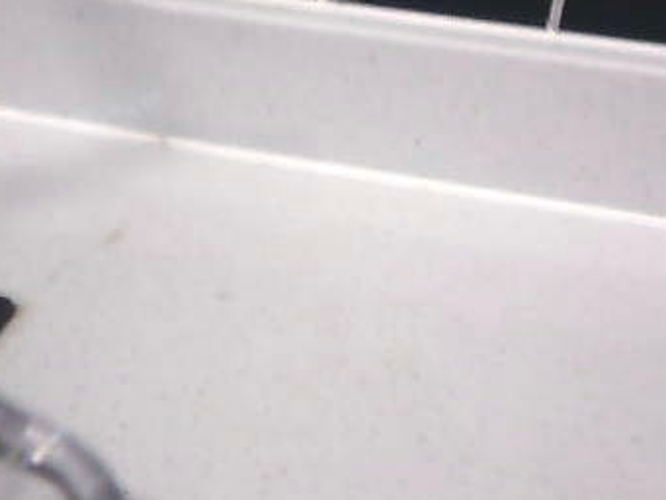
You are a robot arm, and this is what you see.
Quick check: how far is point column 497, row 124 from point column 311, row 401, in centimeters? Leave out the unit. 13.0
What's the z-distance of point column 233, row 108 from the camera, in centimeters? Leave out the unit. 32.8
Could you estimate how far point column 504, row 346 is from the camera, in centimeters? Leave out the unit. 25.3
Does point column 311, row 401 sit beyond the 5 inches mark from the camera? yep
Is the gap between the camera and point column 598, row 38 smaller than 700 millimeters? yep
